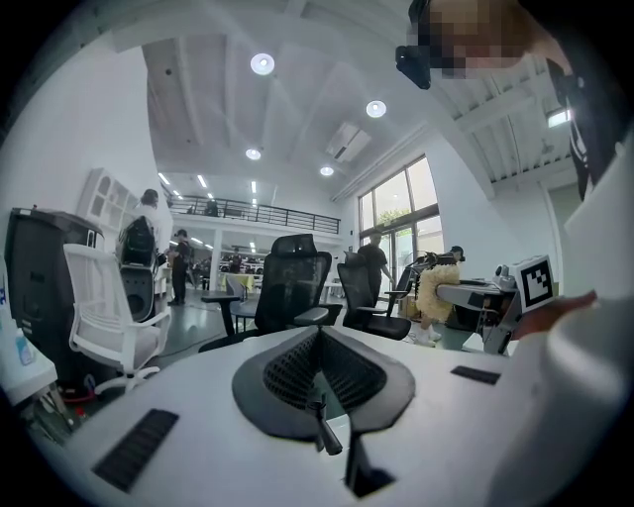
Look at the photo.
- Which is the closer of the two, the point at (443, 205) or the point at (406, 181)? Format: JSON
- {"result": "point at (443, 205)"}
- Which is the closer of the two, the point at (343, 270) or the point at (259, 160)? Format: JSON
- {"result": "point at (343, 270)"}
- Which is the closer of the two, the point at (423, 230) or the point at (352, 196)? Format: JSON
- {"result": "point at (423, 230)"}
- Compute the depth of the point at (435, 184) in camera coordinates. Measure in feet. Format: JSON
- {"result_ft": 9.9}
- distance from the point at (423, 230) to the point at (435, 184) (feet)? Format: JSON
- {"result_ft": 4.1}
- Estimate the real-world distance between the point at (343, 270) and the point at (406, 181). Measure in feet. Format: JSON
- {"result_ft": 14.8}
